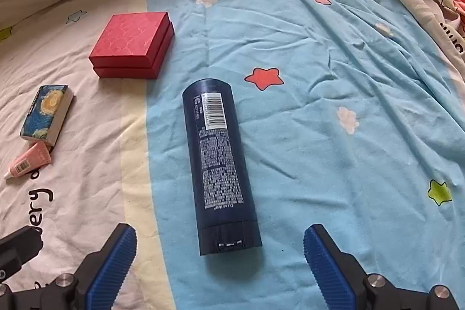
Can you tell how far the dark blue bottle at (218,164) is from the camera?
About 0.175m from the camera.

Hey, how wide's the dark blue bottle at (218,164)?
Looks like 0.040m.

